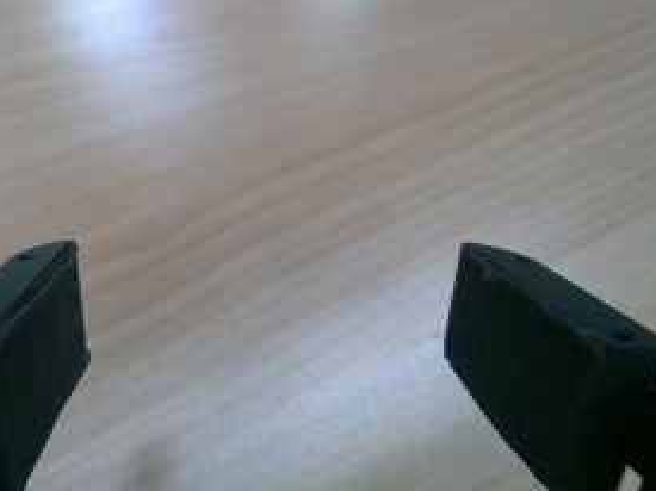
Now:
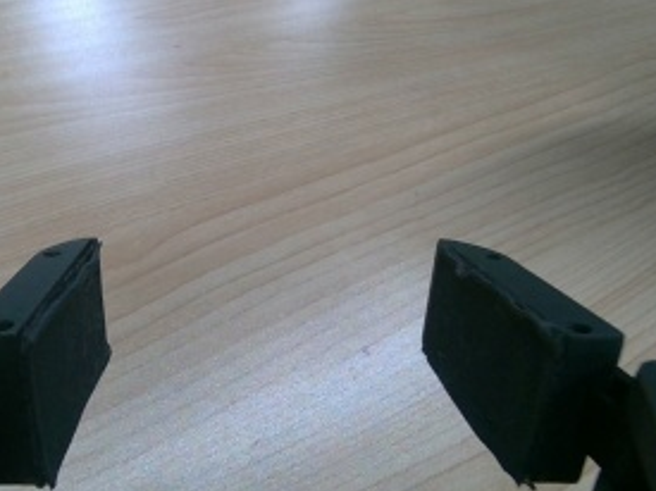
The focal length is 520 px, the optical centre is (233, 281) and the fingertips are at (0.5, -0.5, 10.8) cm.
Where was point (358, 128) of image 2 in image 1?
[412, 78]
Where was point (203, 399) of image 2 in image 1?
[246, 398]
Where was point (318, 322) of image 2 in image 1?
[378, 304]
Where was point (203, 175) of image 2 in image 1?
[237, 142]
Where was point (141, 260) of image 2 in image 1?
[170, 241]
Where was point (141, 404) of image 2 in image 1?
[173, 405]
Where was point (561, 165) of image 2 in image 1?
out of view
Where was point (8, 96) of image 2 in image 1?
[22, 70]
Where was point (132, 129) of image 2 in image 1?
[156, 97]
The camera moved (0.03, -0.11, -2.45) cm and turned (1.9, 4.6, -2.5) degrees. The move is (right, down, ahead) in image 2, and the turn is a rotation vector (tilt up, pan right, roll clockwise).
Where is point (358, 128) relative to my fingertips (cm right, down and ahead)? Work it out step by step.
In image 1: (412, 78)
Lens distortion: small
With the camera's turn undone = (412, 78) rotated by (-1.9, -4.6, 2.5) degrees = (373, 109)
Shift in y = 109 - 128 = -19 px
Pixels from centre = 109 - 281 = -172 px
Depth = (focal length × move down - pixels from centre × move ahead) / shift = (520 × (-0.11) - (-172) × (-2.45)) / (-19) = (-57.2 - 421.4) / (-19) = -478.6 / (-19) = 25.2 cm
Right of the camera = (x - centre x) × depth / focal length = (358 - 233) × 25.2 / 520 = 6.1 cm
Down from the camera = (y - centre y) × depth / focal length = (128 - 281) × 25.2 / 520 = -7.4 cm
Offset = (right, down, depth) - fingertips = (6.1, -7.4, 25.2) - (0.5, -0.5, 10.8) = (5.6, -6.9, 14.4) cm
Would closing now pinch that exact spot? no
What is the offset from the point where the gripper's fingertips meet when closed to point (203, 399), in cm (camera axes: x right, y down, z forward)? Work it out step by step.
In image 1: (246, 398)
Lens distortion: small
With the camera's turn undone = (246, 398) rotated by (-1.9, -4.6, 2.5) degrees = (199, 416)
Shift in y = 416 - 399 = 17 px
Pixels from centre = 416 - 281 = 135 px
Depth = (focal length × move down - pixels from centre × move ahead) / shift = (520 × (-0.11) - 135 × (-2.45)) / 17 = (-57.2 - (-330.75)) / 17 = 273.55 / 17 = 16.1 cm
Right of the camera = (x - centre x) × depth / focal length = (203 - 233) × 16.1 / 520 = -0.9 cm
Down from the camera = (y - centre y) × depth / focal length = (399 - 281) × 16.1 / 520 = 3.7 cm
Offset = (right, down, depth) - fingertips = (-0.9, 3.7, 16.1) - (0.5, -0.5, 10.8) = (-1.4, 4.2, 5.3) cm
Would closing now pinch that exact spot? no
